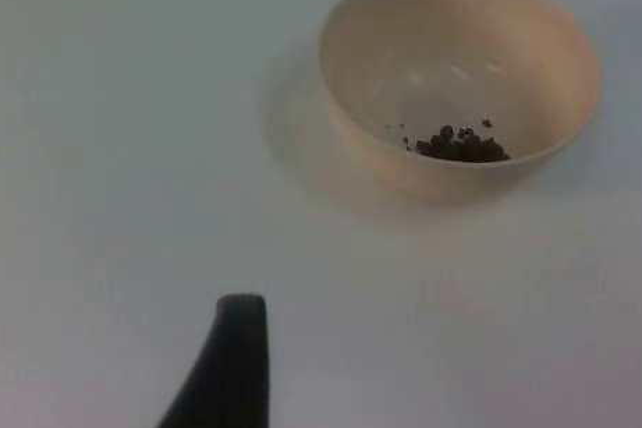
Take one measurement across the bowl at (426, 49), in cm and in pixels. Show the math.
Actual size ≈ 14.6 cm
Opposite edges: (337, 133), (572, 16)
Size in the image = √((572 − 337)² + (133 − 16)²) = 263 px
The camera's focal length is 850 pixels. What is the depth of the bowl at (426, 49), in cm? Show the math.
Distance = focal length × actual size / size in the image = 850 × 14.6 / 263 = 47.2 cm
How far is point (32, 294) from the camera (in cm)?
44.1
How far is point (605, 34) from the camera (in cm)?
56.0
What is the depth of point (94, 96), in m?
0.531
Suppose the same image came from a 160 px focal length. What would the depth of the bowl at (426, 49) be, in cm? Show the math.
Distance = focal length × actual size / size in the image = 160 × 14.6 / 263 = 8.9 cm
